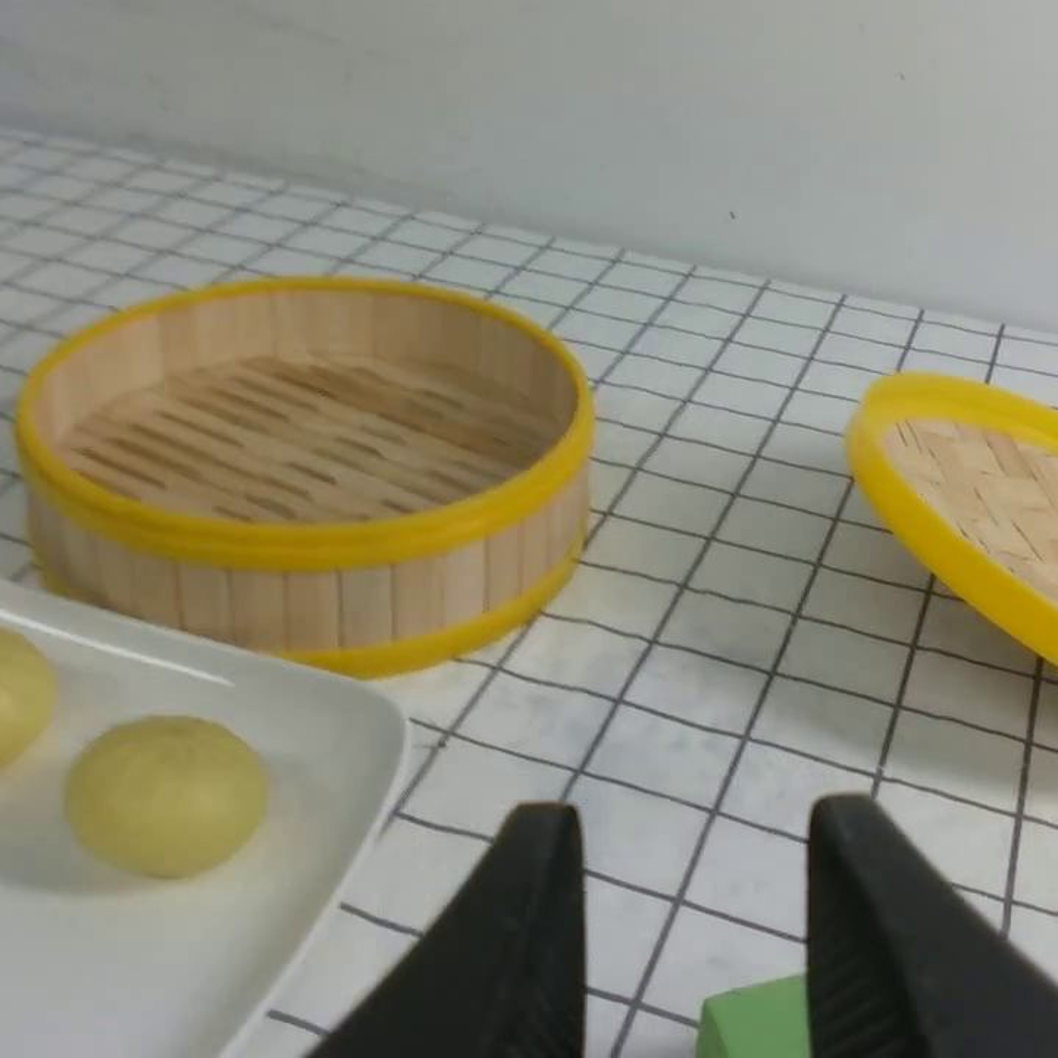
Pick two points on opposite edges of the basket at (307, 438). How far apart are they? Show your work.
Real size: about 20.4 cm
Edges: (20, 461), (587, 487)
Size in the image = sqrt((587 - 20)^2 + (487 - 461)^2) = 568 px
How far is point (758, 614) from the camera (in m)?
0.533
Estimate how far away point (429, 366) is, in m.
0.623
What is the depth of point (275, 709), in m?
0.445
